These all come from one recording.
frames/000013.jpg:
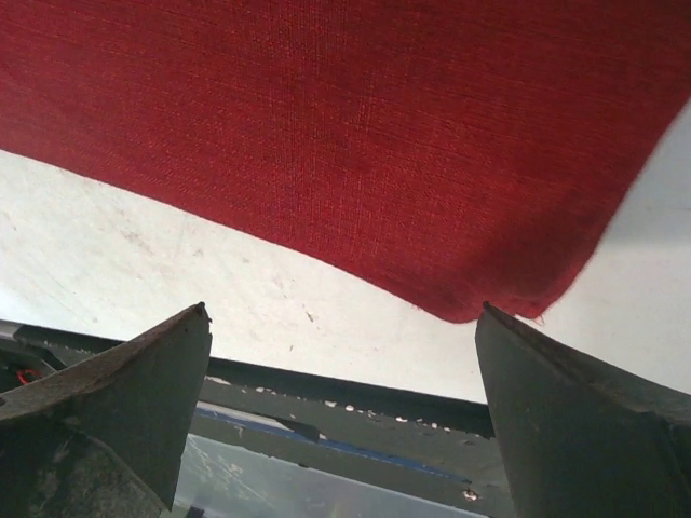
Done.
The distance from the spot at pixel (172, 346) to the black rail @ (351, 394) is 17.7 centimetres.
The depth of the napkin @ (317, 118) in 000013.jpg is 14.0 centimetres.
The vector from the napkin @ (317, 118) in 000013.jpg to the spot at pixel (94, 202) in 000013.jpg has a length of 13.9 centimetres.
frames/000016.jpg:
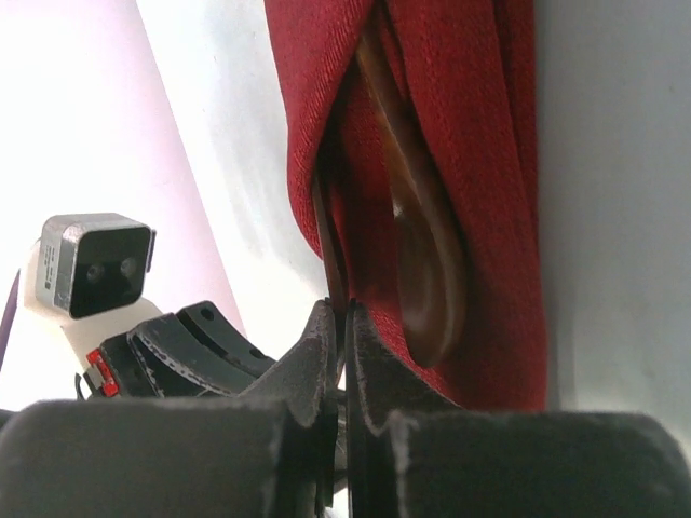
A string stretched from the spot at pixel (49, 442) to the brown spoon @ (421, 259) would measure 8.7 centimetres.
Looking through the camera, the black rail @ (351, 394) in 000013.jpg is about 27.6 centimetres away.
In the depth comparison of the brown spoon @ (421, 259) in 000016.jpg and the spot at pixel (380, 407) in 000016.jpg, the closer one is the spot at pixel (380, 407) in 000016.jpg.
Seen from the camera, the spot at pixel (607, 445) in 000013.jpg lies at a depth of 7.5 centimetres.
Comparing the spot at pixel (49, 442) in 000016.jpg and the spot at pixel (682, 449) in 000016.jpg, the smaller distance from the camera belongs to the spot at pixel (49, 442) in 000016.jpg.
